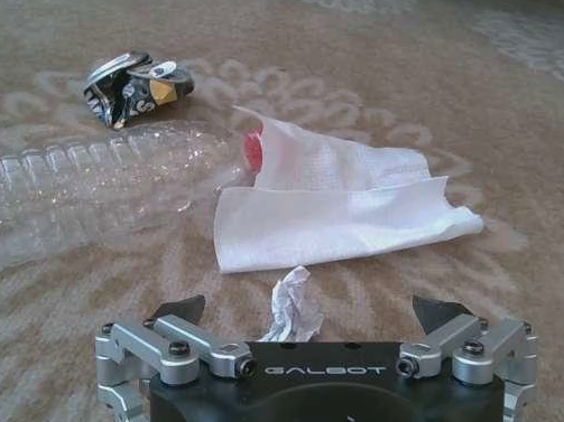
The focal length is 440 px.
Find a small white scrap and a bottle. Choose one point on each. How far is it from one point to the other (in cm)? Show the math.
Small white scrap: pixel (297, 322), depth ≈ 23.4 cm
Bottle: pixel (33, 205), depth ≈ 23.3 cm
Gap in the image plane ≈ 15.5 cm
Depth gap = 23.4 - 23.3 = 0.1 cm
Total distance = sqrt(gap in the image plane^2 + depth gap^2) = sqrt(15.5^2 + 0.1^2) = 15.5 cm
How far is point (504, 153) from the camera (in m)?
0.442
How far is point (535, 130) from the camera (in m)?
0.497
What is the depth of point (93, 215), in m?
0.260
